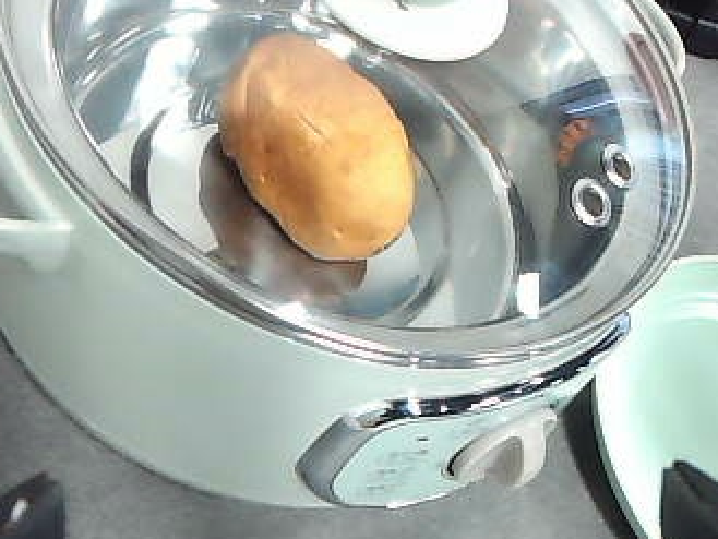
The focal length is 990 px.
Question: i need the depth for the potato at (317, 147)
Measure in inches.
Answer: The depth is 13.9 inches.

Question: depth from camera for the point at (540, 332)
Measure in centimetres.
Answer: Its depth is about 29.8 centimetres.

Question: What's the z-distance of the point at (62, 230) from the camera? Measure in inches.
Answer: Roughly 10.9 inches from the viewpoint.

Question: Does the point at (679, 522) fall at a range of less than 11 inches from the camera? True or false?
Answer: True.

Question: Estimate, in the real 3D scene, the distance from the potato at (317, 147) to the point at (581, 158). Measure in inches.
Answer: Just about 4.2 inches.

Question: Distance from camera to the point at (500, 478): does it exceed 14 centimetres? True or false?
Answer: True.

